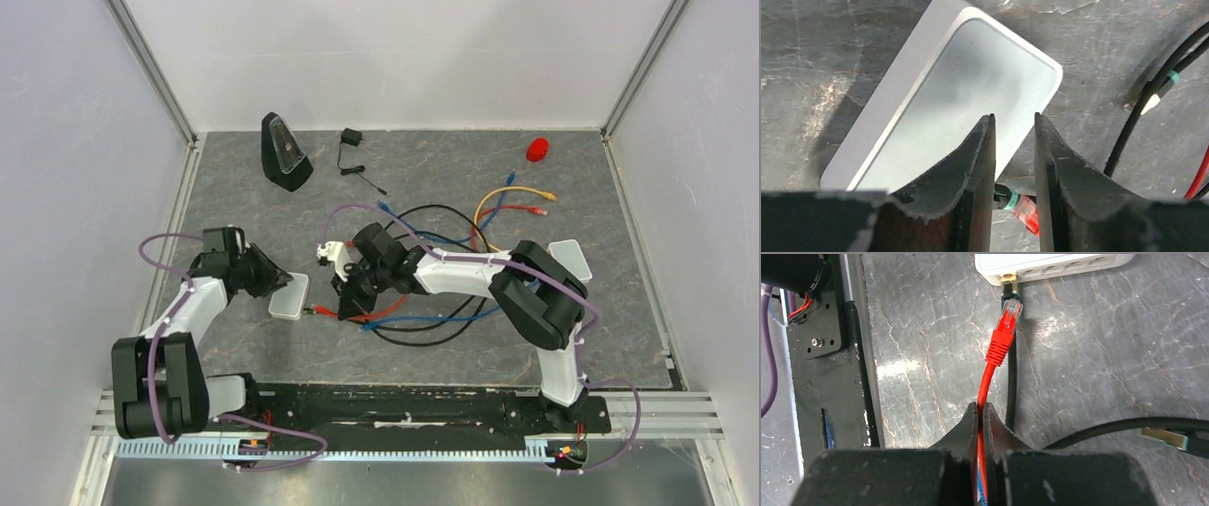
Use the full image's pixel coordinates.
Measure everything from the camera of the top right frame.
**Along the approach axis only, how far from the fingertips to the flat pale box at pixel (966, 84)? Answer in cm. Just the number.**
1.7

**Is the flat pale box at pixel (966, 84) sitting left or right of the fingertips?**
left

